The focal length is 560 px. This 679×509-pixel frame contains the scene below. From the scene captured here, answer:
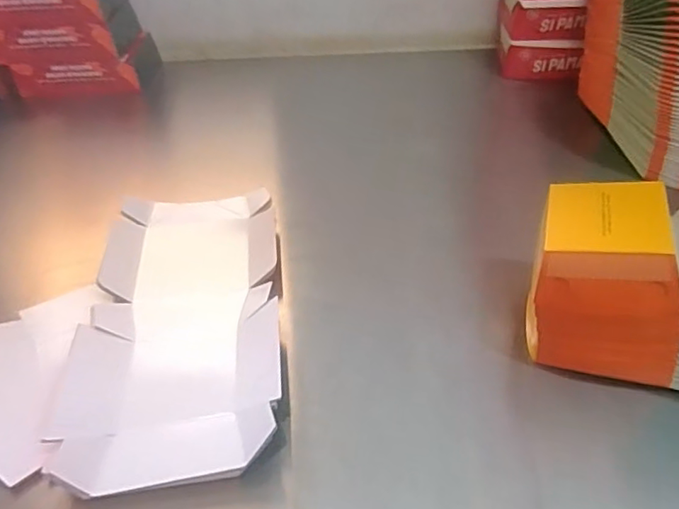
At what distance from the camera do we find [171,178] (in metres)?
1.164

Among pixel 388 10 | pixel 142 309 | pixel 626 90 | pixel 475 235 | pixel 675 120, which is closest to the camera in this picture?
pixel 142 309

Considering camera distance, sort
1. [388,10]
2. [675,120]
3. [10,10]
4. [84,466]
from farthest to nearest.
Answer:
[388,10] → [10,10] → [675,120] → [84,466]

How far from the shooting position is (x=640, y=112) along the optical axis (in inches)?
25.80

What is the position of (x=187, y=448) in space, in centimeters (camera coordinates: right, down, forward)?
(-11.3, 14.6, 44.6)

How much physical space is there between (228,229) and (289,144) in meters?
0.680

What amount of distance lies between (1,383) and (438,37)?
791 mm

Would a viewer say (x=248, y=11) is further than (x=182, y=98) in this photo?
No

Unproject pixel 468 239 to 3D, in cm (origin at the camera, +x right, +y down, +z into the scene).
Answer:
(28.7, -3.4, 122.4)

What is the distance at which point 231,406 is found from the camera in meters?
0.465

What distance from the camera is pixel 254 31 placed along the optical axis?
0.940 meters

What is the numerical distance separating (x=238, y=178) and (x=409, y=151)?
0.383m

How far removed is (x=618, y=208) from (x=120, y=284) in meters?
0.456

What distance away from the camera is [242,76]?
3.756ft

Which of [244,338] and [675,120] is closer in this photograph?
[244,338]

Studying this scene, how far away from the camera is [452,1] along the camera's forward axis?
0.899 meters

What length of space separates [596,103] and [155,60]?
0.703 meters

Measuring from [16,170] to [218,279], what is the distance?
565 millimetres

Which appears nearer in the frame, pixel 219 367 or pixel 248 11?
pixel 219 367

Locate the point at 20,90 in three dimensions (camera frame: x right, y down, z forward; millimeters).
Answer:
(-476, -249, 870)

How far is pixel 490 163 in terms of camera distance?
1123mm

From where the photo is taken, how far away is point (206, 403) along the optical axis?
0.471 metres

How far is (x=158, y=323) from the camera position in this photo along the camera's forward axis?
0.536 m
